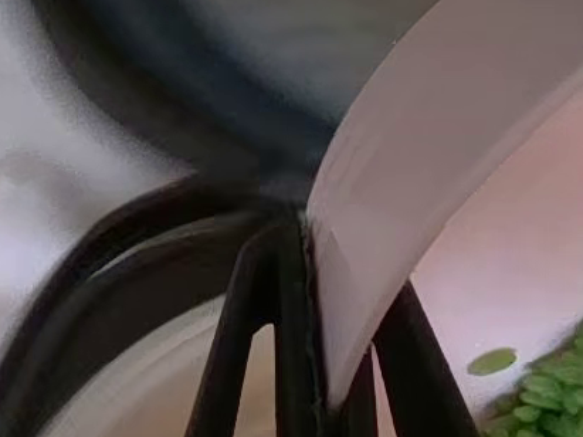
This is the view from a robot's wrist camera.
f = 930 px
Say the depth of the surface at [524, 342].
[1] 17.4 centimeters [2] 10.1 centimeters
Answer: [1] 17.4 centimeters
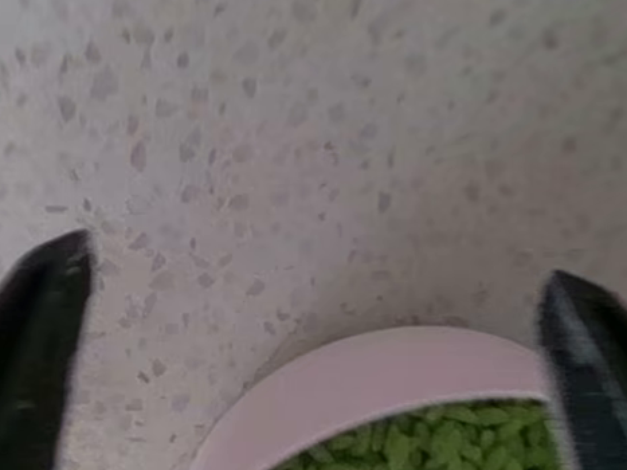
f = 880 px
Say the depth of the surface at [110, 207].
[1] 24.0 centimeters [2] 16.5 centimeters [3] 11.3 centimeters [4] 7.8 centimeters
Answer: [2] 16.5 centimeters
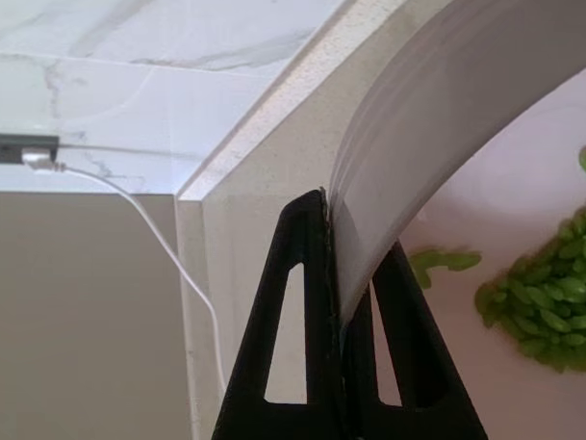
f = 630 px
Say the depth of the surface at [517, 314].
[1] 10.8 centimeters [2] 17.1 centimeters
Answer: [2] 17.1 centimeters
